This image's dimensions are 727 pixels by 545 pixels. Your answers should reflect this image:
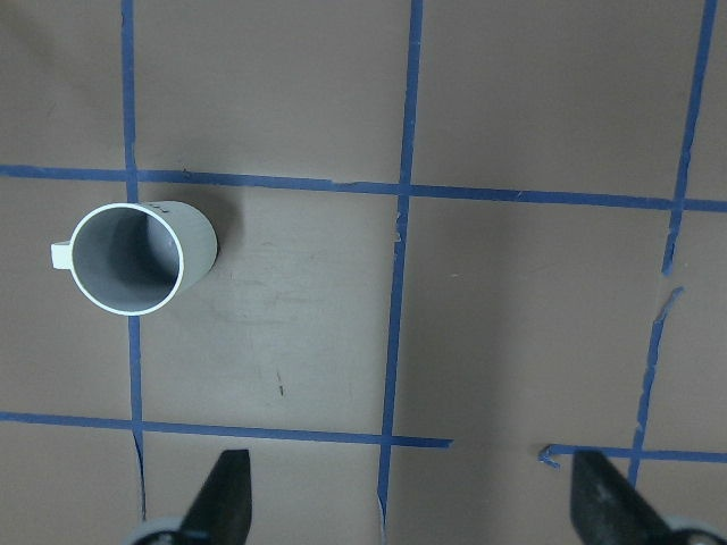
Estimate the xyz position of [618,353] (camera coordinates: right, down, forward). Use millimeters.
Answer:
(234, 73, 488)

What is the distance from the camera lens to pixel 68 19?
1.448 feet

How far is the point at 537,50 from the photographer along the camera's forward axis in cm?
44.1

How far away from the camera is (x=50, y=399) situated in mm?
506

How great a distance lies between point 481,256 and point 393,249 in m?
0.079

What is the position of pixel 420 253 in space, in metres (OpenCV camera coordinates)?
(0.049, -0.019, 0.474)

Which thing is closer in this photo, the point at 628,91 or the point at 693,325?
the point at 628,91

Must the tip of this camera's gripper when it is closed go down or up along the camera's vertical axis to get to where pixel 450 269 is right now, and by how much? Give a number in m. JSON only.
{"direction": "up", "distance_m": 0.062}

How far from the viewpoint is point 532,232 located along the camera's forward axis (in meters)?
0.469

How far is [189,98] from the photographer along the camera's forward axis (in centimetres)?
45.2

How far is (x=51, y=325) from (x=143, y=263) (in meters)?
0.111

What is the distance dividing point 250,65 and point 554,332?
14.12 inches

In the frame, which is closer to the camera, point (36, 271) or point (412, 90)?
point (412, 90)

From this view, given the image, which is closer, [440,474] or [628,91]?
[628,91]

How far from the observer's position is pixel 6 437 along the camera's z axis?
0.513 meters

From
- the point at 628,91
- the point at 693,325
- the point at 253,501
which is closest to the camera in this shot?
the point at 628,91

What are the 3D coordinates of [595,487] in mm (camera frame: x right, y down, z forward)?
(57, 53, 130)

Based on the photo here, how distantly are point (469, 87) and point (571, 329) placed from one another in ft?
0.773

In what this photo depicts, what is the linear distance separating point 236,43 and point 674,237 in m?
0.416

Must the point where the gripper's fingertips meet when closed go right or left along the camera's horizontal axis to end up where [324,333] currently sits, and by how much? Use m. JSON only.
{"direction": "left", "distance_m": 0.052}

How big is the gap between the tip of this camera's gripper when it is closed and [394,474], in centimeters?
38.1

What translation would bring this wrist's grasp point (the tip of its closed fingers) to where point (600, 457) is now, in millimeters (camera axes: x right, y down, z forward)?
(49, -9, -22)

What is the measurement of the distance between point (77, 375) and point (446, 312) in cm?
35.4

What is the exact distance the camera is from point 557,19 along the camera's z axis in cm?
43.6

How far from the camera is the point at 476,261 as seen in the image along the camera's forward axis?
47.5 centimetres

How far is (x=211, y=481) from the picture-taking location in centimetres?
12.6

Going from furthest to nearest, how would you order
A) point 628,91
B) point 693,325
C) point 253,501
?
point 253,501
point 693,325
point 628,91
